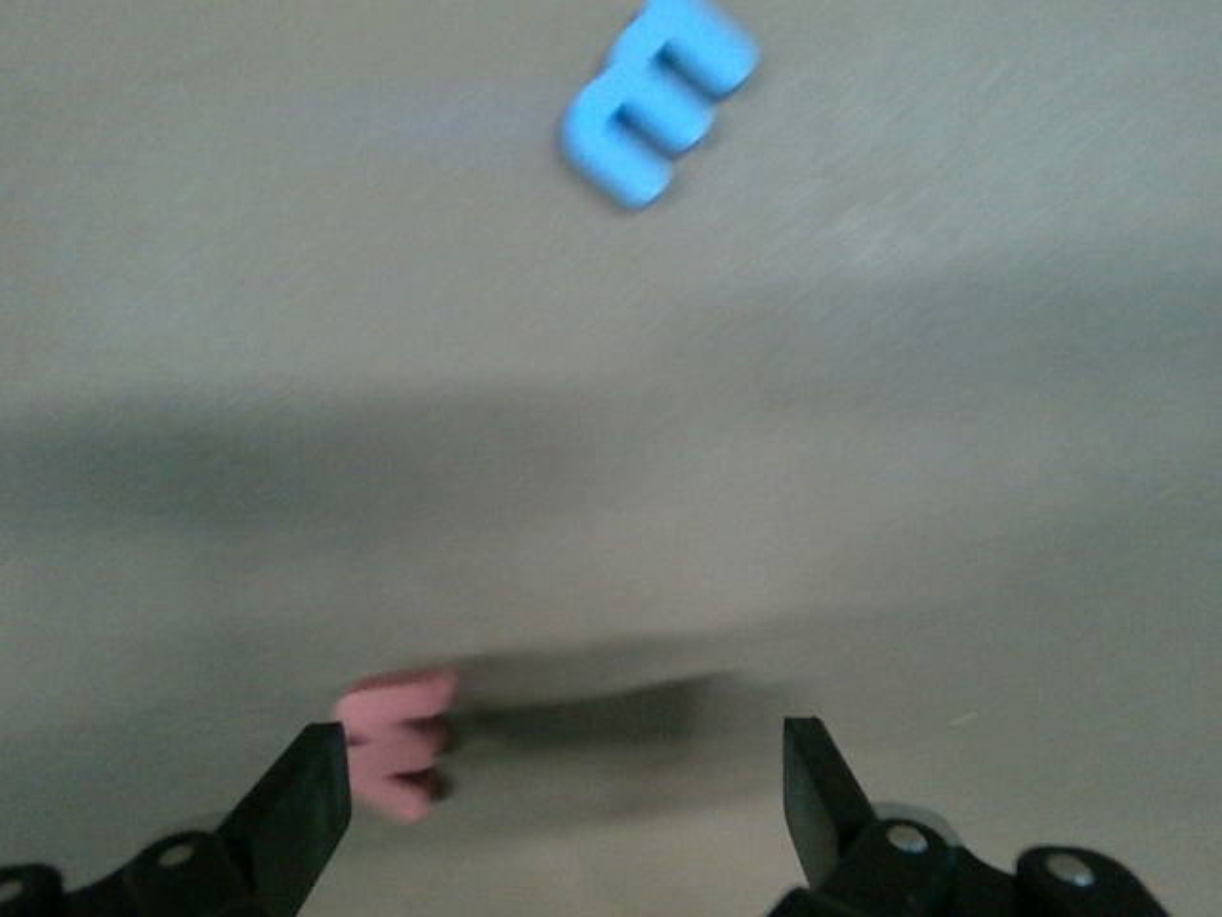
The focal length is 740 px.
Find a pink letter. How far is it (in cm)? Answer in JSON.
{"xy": [398, 738], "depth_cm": 17.0}
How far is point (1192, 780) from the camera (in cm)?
18.2
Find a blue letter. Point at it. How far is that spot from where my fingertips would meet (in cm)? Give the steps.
Where the fingertips would meet: pixel (566, 730), depth ≈ 16.4 cm
Blue letter: pixel (657, 102), depth ≈ 14.5 cm
Ahead = object depth - fingertip depth = 14.5 - 16.4 = -1.9 cm
Right of the fingertips ≈ 1.9 cm
Down from the fingertips ≈ -13.0 cm
Straight-line distance = √(ahead² + right² + down²) = √((-1.9)² + 1.9² + (-13.0)²) = 13.3 cm
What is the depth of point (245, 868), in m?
0.110
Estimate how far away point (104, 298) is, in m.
0.157
